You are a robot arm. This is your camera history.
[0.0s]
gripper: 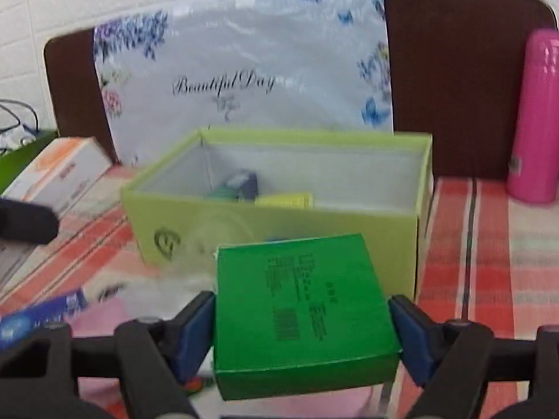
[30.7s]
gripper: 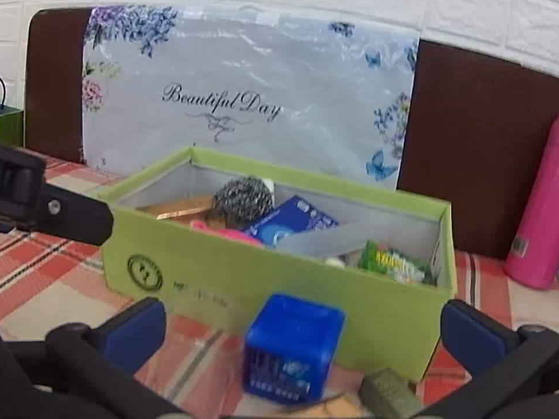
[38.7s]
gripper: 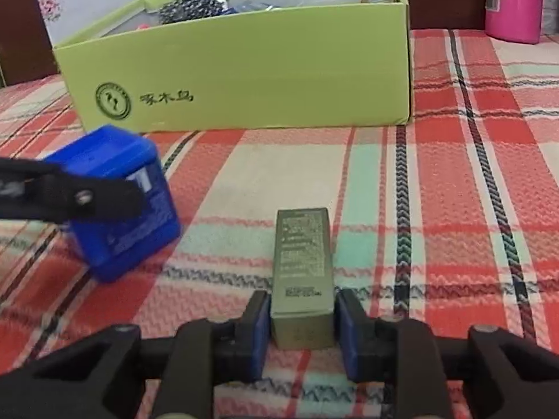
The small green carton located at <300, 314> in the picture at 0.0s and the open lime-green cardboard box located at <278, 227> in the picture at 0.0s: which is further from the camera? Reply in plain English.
Of the two, the small green carton located at <300, 314> in the picture at 0.0s and the open lime-green cardboard box located at <278, 227> in the picture at 0.0s, the farther is the open lime-green cardboard box.

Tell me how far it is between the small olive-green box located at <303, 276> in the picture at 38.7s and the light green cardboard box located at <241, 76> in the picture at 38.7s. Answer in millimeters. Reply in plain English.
The straight-line distance between the small olive-green box located at <303, 276> in the picture at 38.7s and the light green cardboard box located at <241, 76> in the picture at 38.7s is 189 mm.

